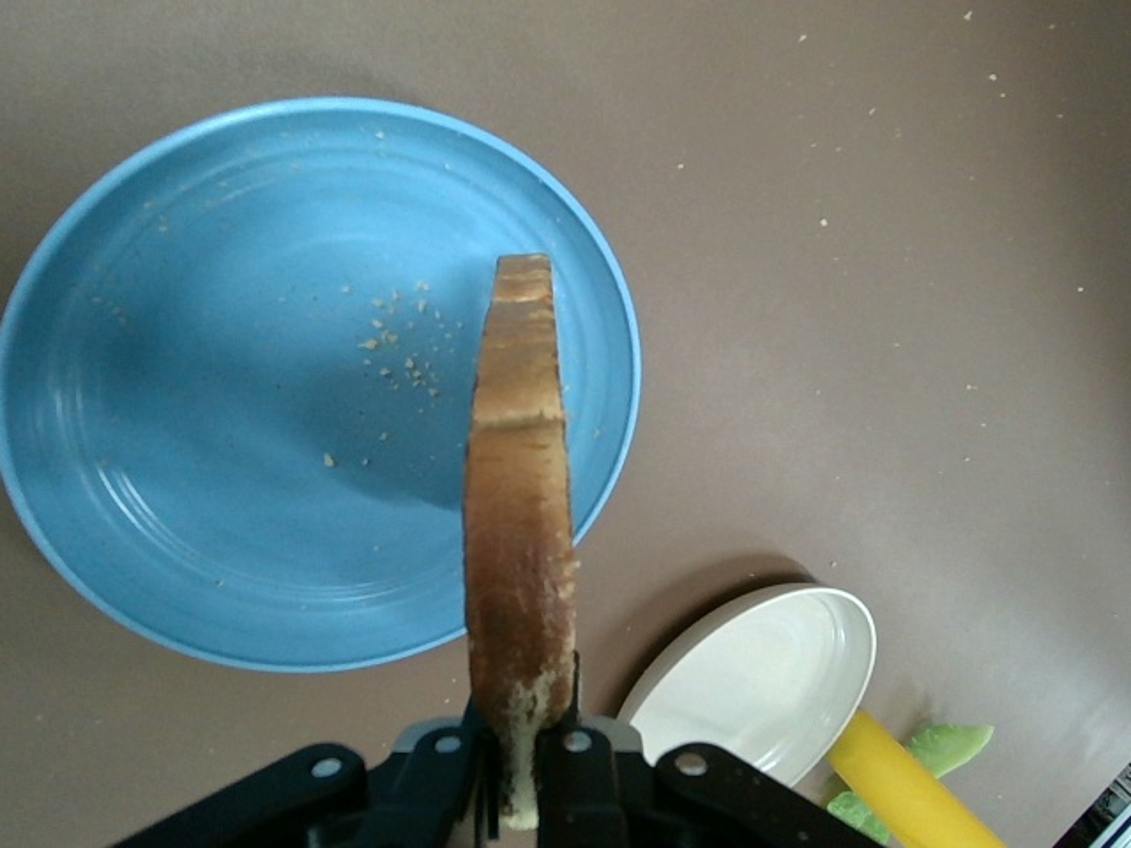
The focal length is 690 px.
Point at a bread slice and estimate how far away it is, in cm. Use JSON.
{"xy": [518, 548], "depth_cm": 11.0}
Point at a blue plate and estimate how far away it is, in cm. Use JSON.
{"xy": [230, 442], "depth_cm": 22.1}
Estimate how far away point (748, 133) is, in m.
0.267
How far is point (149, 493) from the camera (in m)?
0.215
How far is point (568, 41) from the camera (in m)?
0.223
